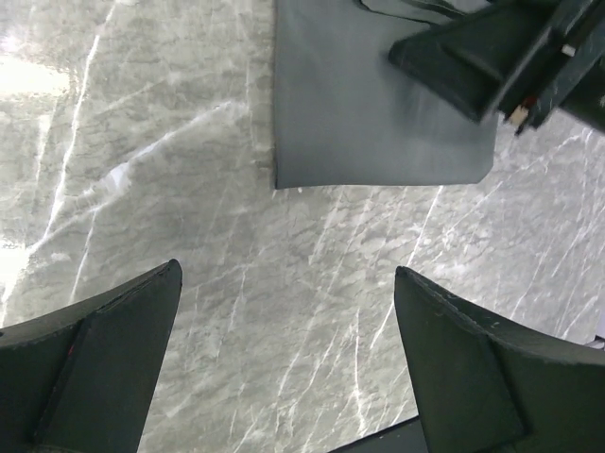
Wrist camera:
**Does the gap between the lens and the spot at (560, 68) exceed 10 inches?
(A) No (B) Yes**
A

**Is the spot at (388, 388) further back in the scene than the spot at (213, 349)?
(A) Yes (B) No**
A

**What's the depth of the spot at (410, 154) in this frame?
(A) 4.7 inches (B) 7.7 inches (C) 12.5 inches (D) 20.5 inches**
C

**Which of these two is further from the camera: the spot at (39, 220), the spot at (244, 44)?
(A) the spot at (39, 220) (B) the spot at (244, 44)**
B

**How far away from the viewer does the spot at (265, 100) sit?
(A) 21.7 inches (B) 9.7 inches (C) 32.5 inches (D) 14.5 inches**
B

